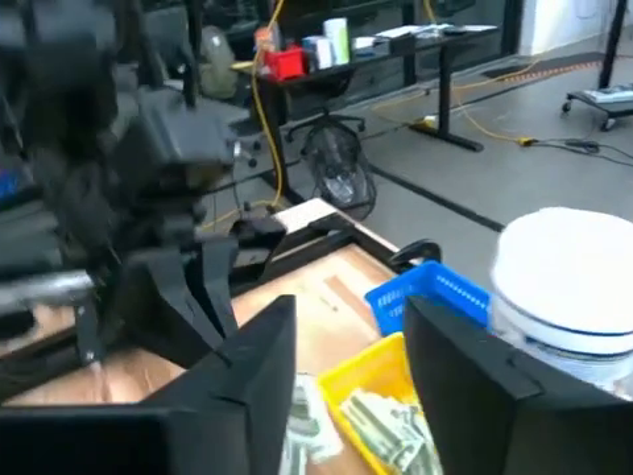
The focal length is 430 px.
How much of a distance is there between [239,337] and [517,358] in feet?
0.158

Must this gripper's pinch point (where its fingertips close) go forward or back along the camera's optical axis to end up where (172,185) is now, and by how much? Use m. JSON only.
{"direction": "forward", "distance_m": 0.115}

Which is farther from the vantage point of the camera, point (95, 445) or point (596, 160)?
point (596, 160)

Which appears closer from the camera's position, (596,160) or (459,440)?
(459,440)

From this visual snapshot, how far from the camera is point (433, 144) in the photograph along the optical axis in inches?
124.96

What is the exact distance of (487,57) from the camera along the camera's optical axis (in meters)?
4.643

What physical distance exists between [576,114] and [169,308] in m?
3.835

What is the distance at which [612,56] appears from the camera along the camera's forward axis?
10.576 ft

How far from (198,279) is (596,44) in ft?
18.451

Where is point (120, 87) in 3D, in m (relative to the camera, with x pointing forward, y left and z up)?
(0.232, 0.108, 0.082)

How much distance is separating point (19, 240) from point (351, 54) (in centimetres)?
233.6

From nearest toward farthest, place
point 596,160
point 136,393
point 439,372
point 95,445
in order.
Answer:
point 95,445, point 439,372, point 136,393, point 596,160

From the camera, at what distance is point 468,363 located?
7.0 centimetres

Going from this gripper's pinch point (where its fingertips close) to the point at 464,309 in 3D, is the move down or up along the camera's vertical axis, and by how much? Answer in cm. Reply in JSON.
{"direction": "down", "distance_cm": 6.9}

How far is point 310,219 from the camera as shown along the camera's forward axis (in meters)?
0.777

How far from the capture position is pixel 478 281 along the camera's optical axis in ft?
6.051

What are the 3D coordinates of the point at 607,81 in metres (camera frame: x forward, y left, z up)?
(3.309, -2.279, 1.226)

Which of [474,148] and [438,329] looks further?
[474,148]

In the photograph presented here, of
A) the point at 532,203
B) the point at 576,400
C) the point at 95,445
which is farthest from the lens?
the point at 532,203

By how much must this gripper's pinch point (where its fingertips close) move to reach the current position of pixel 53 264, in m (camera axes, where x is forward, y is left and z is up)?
(0.084, 0.131, 0.006)

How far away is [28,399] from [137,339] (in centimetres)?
41.2

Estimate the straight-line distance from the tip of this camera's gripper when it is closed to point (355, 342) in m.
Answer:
0.434

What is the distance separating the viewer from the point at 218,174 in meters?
0.233

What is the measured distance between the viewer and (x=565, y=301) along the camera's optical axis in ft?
0.889

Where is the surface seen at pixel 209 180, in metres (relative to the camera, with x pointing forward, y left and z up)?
(0.235, 0.059, 0.032)

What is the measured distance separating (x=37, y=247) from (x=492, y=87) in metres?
4.533

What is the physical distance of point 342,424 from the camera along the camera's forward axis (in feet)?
1.247
